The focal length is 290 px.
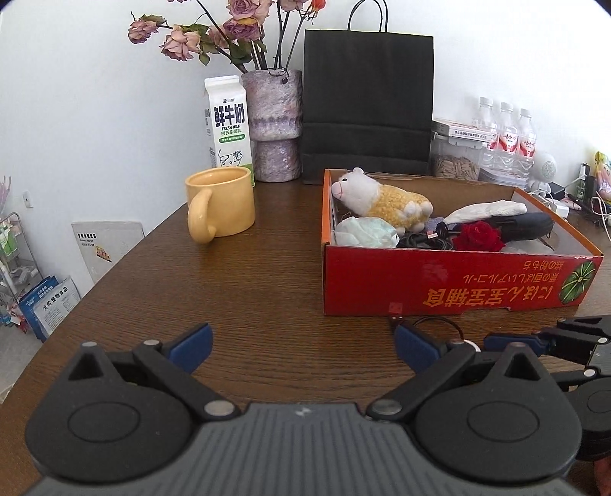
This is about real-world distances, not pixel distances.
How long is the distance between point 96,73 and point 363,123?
833 millimetres

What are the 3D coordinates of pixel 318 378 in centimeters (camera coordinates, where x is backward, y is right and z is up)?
(-18.9, 1.1, -8.8)

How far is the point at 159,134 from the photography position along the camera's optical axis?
666mm

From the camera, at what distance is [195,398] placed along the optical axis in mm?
63

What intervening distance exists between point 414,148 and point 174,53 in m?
0.48

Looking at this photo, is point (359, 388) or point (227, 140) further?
point (227, 140)

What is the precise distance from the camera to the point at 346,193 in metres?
0.36

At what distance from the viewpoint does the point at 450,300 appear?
22.3cm

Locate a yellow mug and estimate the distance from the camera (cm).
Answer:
[221,202], 35.0 cm

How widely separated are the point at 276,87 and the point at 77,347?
516mm

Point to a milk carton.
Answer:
[228, 126]

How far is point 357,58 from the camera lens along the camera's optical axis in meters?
0.44

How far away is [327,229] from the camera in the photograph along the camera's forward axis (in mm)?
226

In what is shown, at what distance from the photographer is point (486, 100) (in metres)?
0.48

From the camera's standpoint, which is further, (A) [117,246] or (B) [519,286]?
(A) [117,246]

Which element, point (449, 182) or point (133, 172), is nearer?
point (449, 182)

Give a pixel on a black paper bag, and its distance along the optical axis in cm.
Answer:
(368, 107), 48.1 cm

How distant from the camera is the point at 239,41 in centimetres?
41.5

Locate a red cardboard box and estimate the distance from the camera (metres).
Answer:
(458, 284), 0.212 metres

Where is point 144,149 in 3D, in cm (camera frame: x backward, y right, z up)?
(-69.3, -46.3, 30.5)

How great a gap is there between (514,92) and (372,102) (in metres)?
0.40
